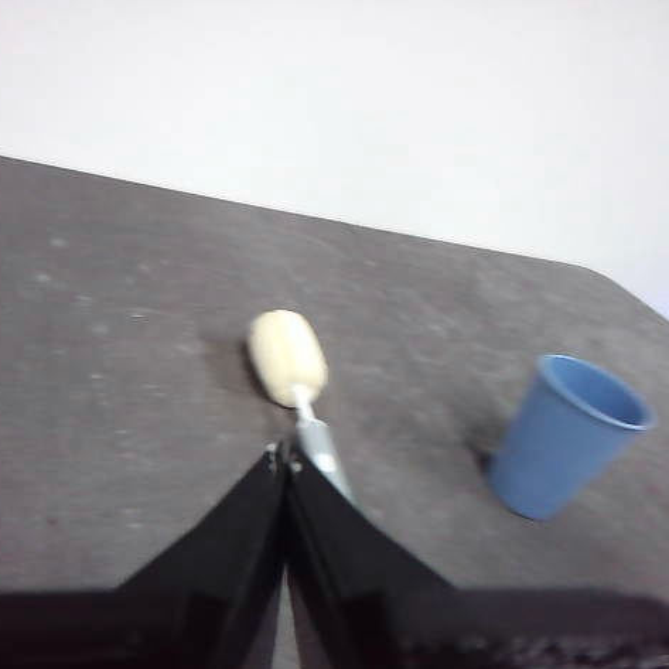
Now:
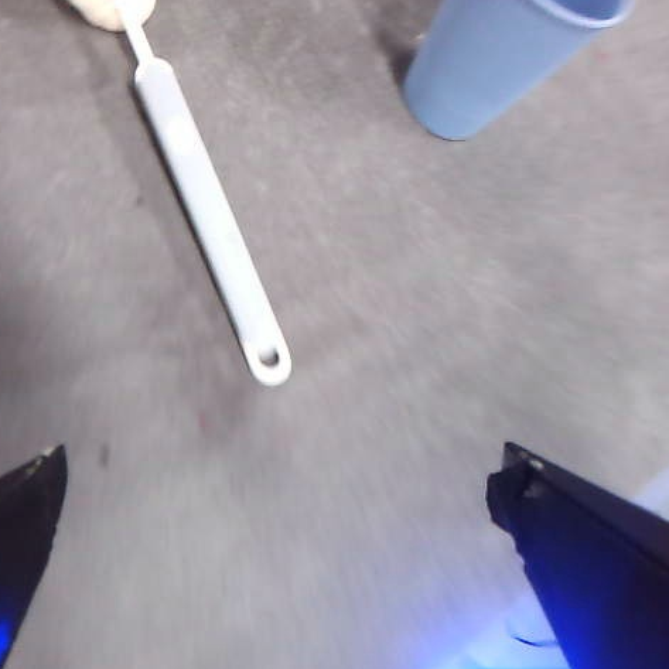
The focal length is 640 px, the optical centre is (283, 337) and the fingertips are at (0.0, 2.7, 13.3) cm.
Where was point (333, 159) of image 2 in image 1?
[433, 508]
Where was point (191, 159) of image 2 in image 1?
[333, 475]
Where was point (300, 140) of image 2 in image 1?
[407, 491]
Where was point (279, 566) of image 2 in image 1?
out of view
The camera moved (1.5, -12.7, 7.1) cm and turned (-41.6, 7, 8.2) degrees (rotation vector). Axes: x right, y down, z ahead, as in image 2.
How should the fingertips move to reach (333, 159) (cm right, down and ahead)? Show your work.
Match in image 1: (433, 508)
Lens distortion: small
Corrected for the turn = (433, 508) rotated by (41.6, -7, -8.2) degrees = (347, -2)
Shift in y = -2 − 159 = -161 px
Pixels from centre = -2 − 337 = -339 px
Depth = (focal length × move down − pixels from centre × move ahead) ÷ shift = (640 × (-12.7) − (-339) × 7.1) ÷ (-161) = (-8128 − (-2406.9)) ÷ (-161) = -5721.1 ÷ (-161) = 35.5 cm
Right of the camera = (x − centre x) × depth ÷ focal length = (333 − 283) × 35.5 ÷ 640 = 2.8 cm
Down from the camera = (y − centre y) × depth ÷ focal length = (159 − 337) × 35.5 ÷ 640 = -9.9 cm
Offset = (right, down, depth) − fingertips = (2.8, -9.9, 35.5) − (0.0, 2.7, 13.3) = (2.8, -12.6, 22.2) cm
Between the fingers? no
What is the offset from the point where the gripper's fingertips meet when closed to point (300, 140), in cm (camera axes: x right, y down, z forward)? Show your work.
Match in image 1: (407, 491)
Lens distortion: small
Corrected for the turn = (407, 491) rotated by (41.6, -7, -8.2) degrees = (319, -18)
Shift in y = -18 − 140 = -158 px
Pixels from centre = -18 − 337 = -355 px
Depth = (focal length × move down − pixels from centre × move ahead) ÷ shift = (640 × (-12.7) − (-355) × 7.1) ÷ (-158) = (-8128 − (-2520.5)) ÷ (-158) = -5607.5 ÷ (-158) = 35.5 cm
Right of the camera = (x − centre x) × depth ÷ focal length = (300 − 283) × 35.5 ÷ 640 = 0.9 cm
Down from the camera = (y − centre y) × depth ÷ focal length = (140 − 337) × 35.5 ÷ 640 = -10.9 cm
Offset = (right, down, depth) − fingertips = (0.9, -10.9, 35.5) − (0.0, 2.7, 13.3) = (0.9, -13.6, 22.2) cm
Between the fingers? no
